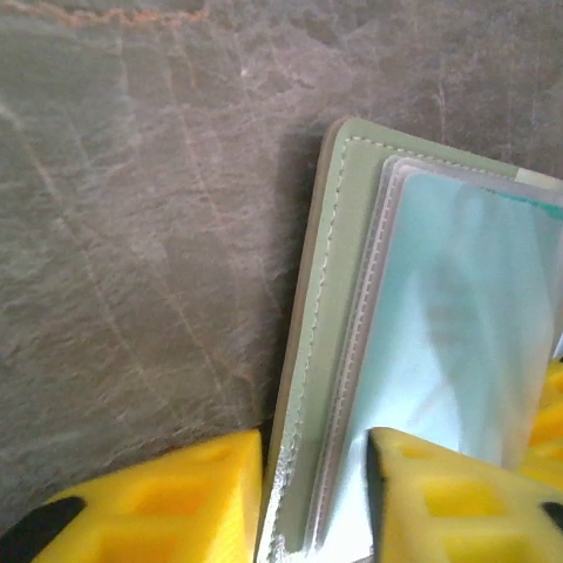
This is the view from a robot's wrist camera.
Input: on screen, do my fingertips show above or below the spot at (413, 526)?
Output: In the photo, the fingertips are above the spot at (413, 526).
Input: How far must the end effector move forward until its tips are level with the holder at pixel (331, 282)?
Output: Around 0.008 meters to go.
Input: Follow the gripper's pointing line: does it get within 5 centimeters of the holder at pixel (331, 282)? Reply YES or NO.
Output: YES
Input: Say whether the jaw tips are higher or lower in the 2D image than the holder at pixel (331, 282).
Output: In the 2D image, the jaw tips appear lower than the holder at pixel (331, 282).
